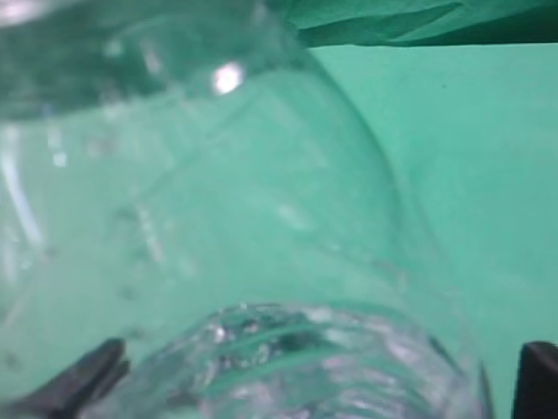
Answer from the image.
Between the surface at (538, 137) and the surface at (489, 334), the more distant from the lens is the surface at (538, 137).
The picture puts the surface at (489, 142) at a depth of 31.4cm.
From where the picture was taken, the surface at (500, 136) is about 31.6cm away.
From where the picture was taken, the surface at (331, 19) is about 49.5cm away.
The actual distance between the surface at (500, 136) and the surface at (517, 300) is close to 12.3cm.
